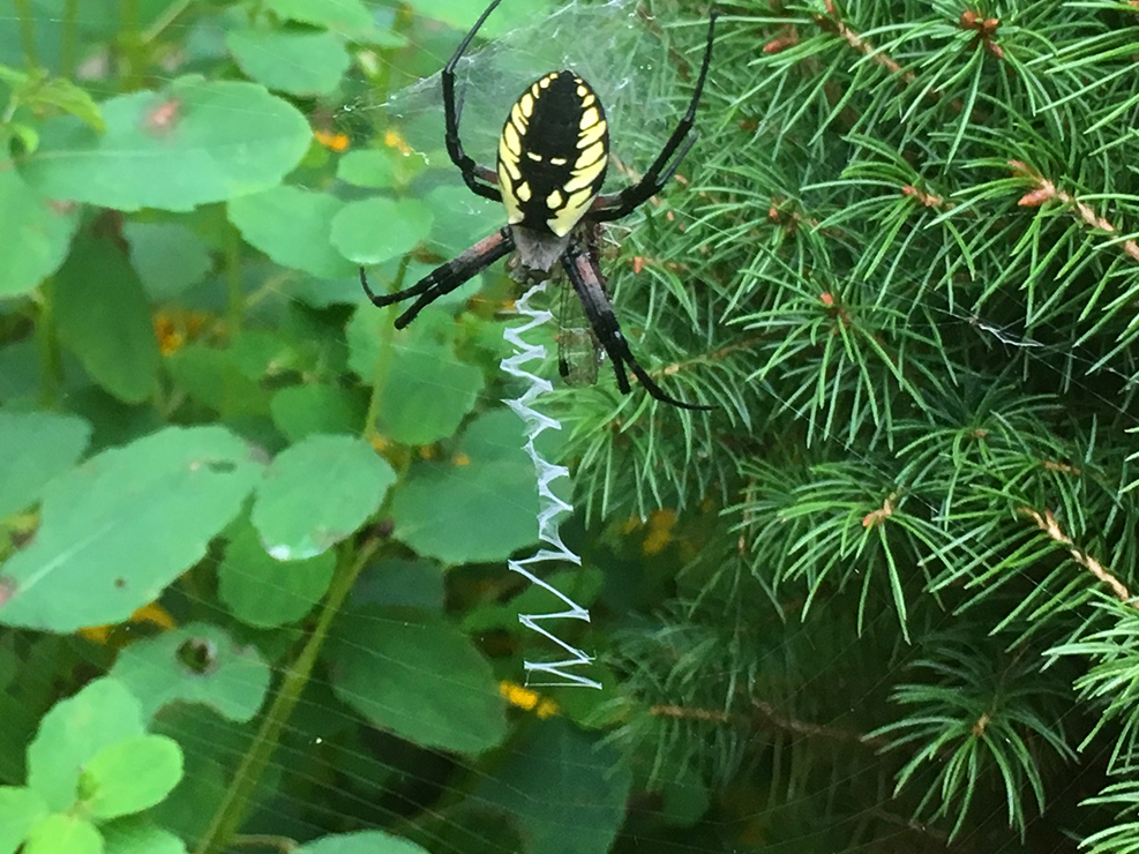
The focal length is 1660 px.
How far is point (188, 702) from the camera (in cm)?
35.9
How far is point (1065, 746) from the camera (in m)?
0.28
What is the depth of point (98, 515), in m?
0.34
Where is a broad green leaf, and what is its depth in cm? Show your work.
Position in the image: (172, 147)
Opposite edges: (24, 173), (309, 128)
Size in pixels = sqrt((309 - 24)**2 + (173 - 128)**2) = 289 px
Actual size ~ 5.9 cm
Distance from the camera = focal length * actual size / size in pixels = 1660 * 5.9 / 289 = 33.9 cm
